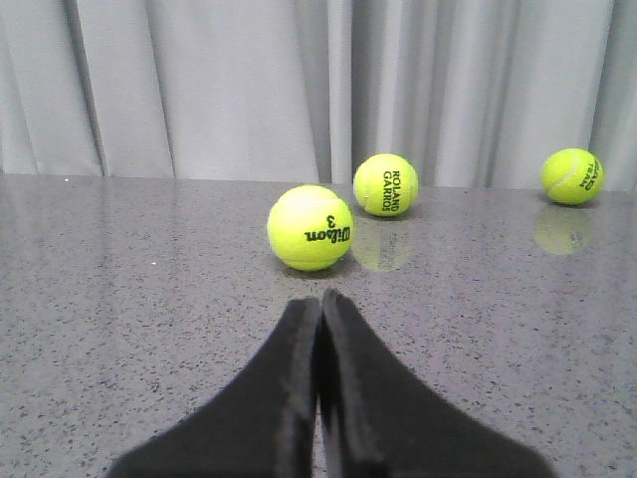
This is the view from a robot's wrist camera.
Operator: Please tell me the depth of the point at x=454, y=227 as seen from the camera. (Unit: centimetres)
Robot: 50.6 centimetres.
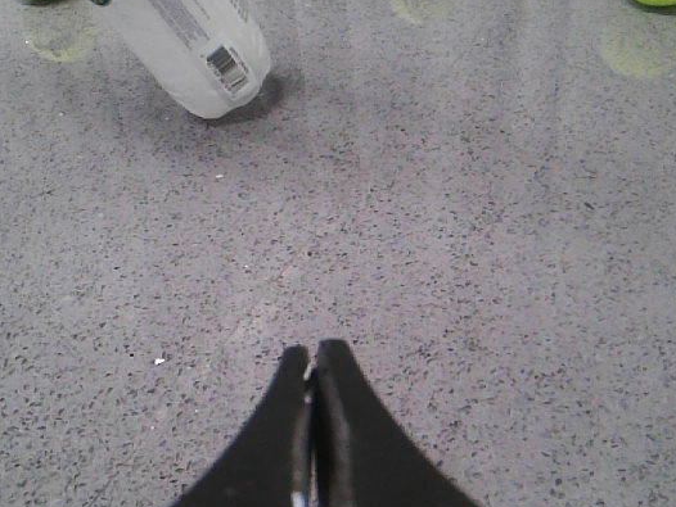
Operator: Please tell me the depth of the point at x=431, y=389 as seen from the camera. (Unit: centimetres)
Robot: 27.1 centimetres.
